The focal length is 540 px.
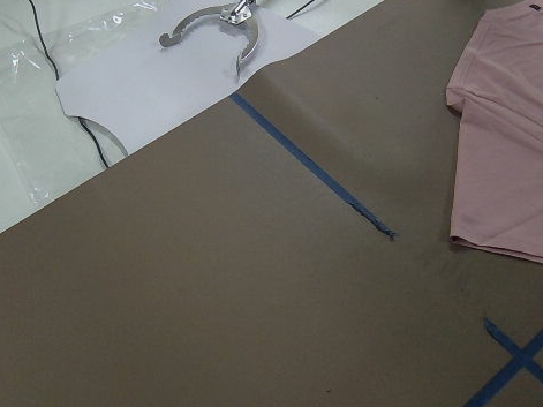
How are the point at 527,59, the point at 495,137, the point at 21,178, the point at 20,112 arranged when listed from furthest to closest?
the point at 20,112
the point at 21,178
the point at 527,59
the point at 495,137

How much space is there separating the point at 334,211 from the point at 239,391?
197 millimetres

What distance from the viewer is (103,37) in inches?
33.11

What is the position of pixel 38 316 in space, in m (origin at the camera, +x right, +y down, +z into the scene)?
(-0.213, 0.104, 0.479)

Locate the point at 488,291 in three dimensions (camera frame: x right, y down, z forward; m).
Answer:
(0.193, 0.078, 0.490)

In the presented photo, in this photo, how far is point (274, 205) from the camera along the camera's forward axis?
541 millimetres

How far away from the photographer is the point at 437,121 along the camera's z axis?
600mm

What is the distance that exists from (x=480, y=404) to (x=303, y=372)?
0.14 meters

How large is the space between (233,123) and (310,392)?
0.988ft

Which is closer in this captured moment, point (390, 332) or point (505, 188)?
point (390, 332)

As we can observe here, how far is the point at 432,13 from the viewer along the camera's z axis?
2.288ft

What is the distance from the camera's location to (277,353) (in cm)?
46.0

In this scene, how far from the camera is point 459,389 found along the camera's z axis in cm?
44.3

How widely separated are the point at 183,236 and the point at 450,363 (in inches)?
10.40

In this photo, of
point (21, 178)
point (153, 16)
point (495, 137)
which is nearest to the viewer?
point (495, 137)

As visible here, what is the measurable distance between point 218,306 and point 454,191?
261mm

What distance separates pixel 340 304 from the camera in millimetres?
483

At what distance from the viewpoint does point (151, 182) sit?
1.832 ft

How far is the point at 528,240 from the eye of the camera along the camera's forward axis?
0.52m

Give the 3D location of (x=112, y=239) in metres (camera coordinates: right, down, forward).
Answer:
(-0.157, 0.035, 0.522)

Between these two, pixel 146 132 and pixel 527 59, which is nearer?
pixel 527 59

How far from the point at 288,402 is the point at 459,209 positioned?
0.25m

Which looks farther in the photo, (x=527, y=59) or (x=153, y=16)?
(x=153, y=16)
